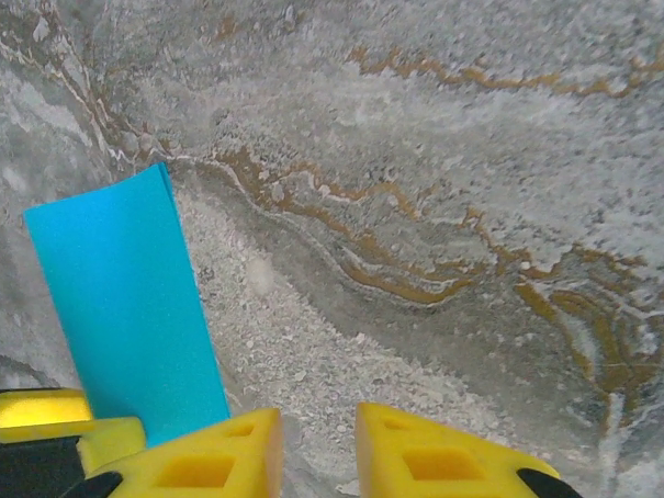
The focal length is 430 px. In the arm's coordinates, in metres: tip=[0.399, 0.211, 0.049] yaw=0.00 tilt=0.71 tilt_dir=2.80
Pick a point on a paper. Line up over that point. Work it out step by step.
Paper: pixel (127, 308)
Going straight down, the gripper lands at: (389, 373)
Error right in the picture ≈ -0.128 m
Error up in the picture ≈ -0.005 m (measured parallel to the ground, though from here the point appears above the landing spot)
Picture right, in the arm's axes = (cos(yaw), sin(yaw)) = (cos(0.00), sin(0.00)) = (1.000, 0.000)
Picture up, in the arm's axes = (-sin(yaw), cos(yaw)) = (0.000, 1.000)
Move = error right × picture right + error up × picture up = -0.128 × (1.000, 0.000) + (-0.005) × (0.000, 1.000) = (-0.128, -0.005) m
Target = tip + move = (0.399, 0.211) + (-0.128, -0.005) = (0.271, 0.206) m
Distance to move = √((-0.128)² + (-0.005)²) = 0.128 m
Lined up before moving (within 0.02 m)? 0.128 ≥ 0.02, so no
